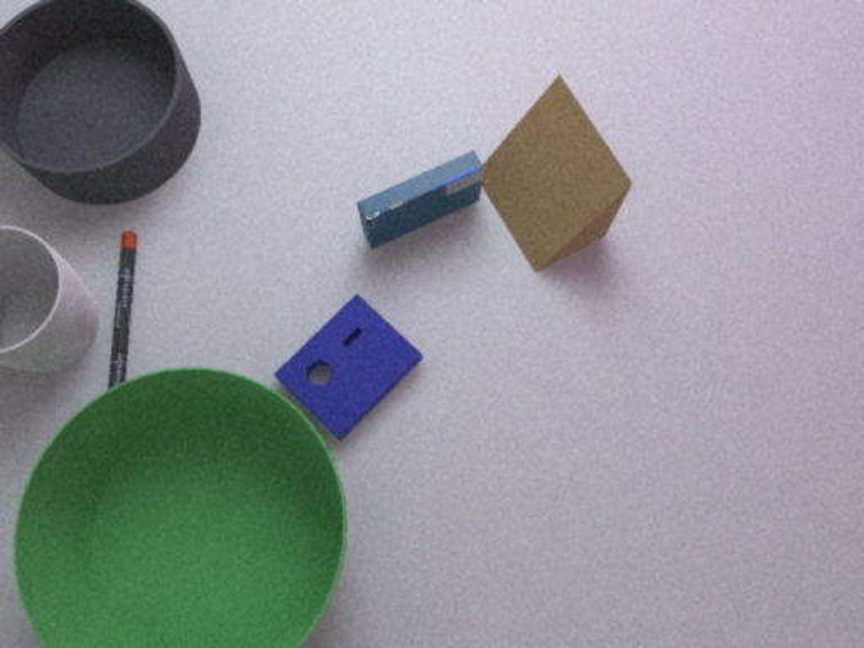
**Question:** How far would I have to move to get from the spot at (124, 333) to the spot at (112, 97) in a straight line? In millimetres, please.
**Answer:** 169mm

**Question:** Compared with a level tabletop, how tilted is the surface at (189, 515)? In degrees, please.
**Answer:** 0°

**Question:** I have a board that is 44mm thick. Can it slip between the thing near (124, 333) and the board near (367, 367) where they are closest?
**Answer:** yes

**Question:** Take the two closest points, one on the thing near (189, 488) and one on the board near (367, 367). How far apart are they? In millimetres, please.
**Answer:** 15mm

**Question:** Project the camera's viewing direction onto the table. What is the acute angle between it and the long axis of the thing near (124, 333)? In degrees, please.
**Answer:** 0°

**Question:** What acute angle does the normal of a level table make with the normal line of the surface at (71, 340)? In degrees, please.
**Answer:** 85°

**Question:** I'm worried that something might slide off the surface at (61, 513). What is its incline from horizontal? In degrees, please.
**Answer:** 79°

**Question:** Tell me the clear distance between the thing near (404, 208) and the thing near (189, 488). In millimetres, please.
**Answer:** 118mm

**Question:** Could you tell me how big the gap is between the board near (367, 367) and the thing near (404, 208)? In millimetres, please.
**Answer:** 35mm

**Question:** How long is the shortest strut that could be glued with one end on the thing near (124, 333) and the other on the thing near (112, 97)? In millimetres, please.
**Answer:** 24mm

